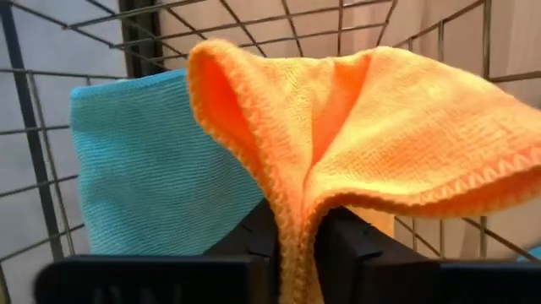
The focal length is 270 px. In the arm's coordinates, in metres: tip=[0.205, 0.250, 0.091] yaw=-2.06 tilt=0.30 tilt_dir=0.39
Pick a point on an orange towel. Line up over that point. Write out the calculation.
Orange towel: pixel (291, 224)
Going straight down, the gripper lands at: (298, 201)
Offset right in the picture ≈ 0.002 m
Offset up in the picture ≈ 0.005 m (measured in the arm's xy plane; from this camera angle, the point appears below the landing spot)
Picture right, in the arm's axes = (cos(yaw), sin(yaw)) = (cos(-2.06), sin(-2.06)) = (-0.470, -0.883)
Picture up, in the arm's axes = (-sin(yaw), cos(yaw)) = (0.883, -0.470)
Move = offset right * picture right + offset up * picture up = 0.002 * (-0.470, -0.883) + 0.005 * (0.883, -0.470) = (0.003, -0.004) m
Target = tip + move = (0.205, 0.250) + (0.003, -0.004) = (0.208, 0.246) m
Distance to move = sqrt(0.003^2 + (-0.004)^2) = 0.005 m
Lined up already (within 0.02 m)? 0.005 < 0.02, so yes
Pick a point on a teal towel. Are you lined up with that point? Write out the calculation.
Teal towel: pixel (152, 169)
Going straight down, the gripper lands at: (298, 201)
Offset right in the picture ≈ -0.078 m
Offset up in the picture ≈ 0.007 m
Picture right, in the arm's axes = (cos(yaw), sin(yaw)) = (cos(-2.06), sin(-2.06)) = (-0.470, -0.883)
Picture up, in the arm's axes = (-sin(yaw), cos(yaw)) = (0.883, -0.470)
Move = offset right * picture right + offset up * picture up = -0.078 * (-0.470, -0.883) + 0.007 * (0.883, -0.470) = (0.043, 0.066) m
Target = tip + move = (0.205, 0.250) + (0.043, 0.066) = (0.248, 0.316) m
Distance to move = sqrt(0.043^2 + 0.066^2) = 0.079 m
Lined up (within 0.02 m)? 0.079 >= 0.02, so no
